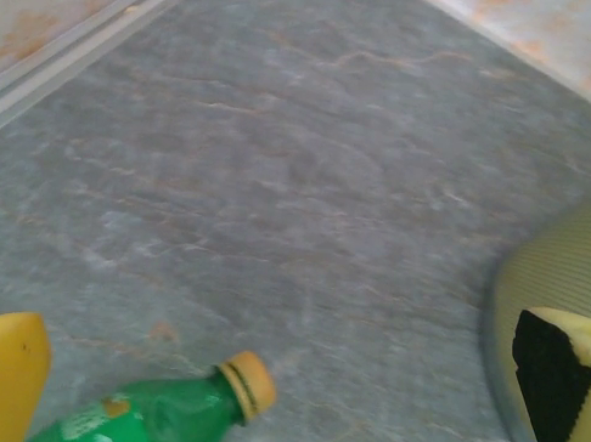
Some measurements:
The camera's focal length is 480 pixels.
If the camera were level and pointing due north, would the green bottle @ 151,413 be toward the east or west? -> west
Would the left-right distance between the orange cap @ 246,373 and the green bottle @ 151,413 start shrinking if the orange cap @ 246,373 rolled toward the right of the picture? -> no
